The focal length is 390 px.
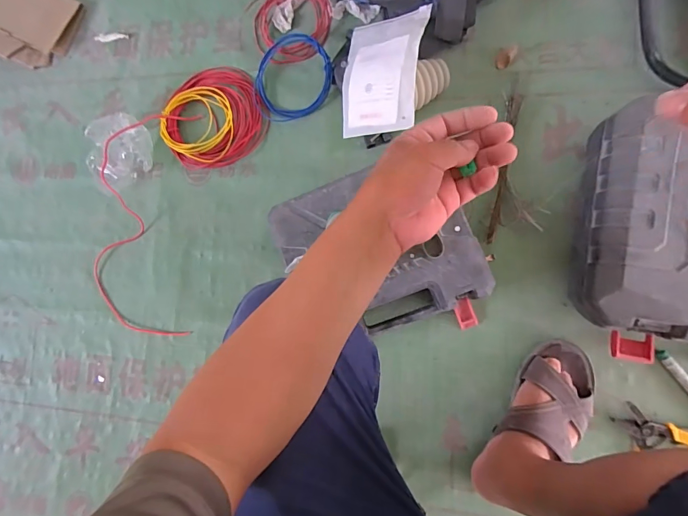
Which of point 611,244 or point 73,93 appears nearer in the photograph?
point 611,244

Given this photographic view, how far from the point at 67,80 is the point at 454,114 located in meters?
0.802

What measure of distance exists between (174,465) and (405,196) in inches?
9.73

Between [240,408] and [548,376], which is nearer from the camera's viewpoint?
[240,408]

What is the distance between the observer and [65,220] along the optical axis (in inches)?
29.34

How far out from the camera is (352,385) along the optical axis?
368 mm

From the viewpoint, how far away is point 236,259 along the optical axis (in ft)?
2.367

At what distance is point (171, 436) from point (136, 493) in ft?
0.138

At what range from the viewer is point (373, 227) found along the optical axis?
306 mm

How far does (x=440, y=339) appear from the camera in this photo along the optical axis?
2.253 feet

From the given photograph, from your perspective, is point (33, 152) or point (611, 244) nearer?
point (611, 244)

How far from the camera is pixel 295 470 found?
332 mm

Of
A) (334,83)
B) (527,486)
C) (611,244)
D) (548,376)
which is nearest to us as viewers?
(527,486)

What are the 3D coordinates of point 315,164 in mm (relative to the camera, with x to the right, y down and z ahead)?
(-55, -172, 726)

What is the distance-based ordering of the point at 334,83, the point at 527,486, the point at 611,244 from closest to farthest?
the point at 527,486 < the point at 611,244 < the point at 334,83

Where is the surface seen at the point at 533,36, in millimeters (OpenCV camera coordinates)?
(311, -369, 691)

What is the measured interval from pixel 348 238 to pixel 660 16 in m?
0.679

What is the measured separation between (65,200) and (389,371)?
710mm

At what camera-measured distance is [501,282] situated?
0.685 m

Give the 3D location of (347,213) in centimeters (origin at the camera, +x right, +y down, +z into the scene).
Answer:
(0.1, -3.4, 30.2)

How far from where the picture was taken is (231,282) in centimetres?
72.1

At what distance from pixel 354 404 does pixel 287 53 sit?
64.0 cm

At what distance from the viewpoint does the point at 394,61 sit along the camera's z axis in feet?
2.100
